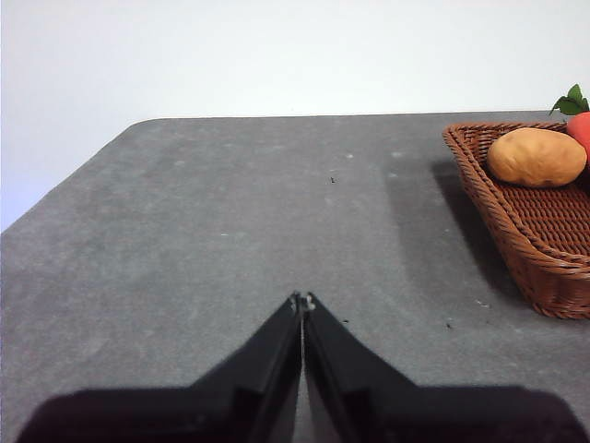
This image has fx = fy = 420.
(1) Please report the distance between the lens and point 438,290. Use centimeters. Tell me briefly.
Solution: Point 438,290 is at a depth of 33.4cm.
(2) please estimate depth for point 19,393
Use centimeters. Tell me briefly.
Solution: Point 19,393 is at a depth of 25.8cm.
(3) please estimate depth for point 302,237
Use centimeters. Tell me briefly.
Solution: Along the camera's viewing axis, point 302,237 is 40.4cm out.
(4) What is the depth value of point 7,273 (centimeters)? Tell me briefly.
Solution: The camera is separated from point 7,273 by 36.5cm.
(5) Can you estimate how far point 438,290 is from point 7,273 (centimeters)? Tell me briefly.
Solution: The real-world distance between point 7,273 and point 438,290 is approximately 36.5cm.
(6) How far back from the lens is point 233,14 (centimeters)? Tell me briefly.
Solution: Looking through the camera, point 233,14 is about 67.0cm away.
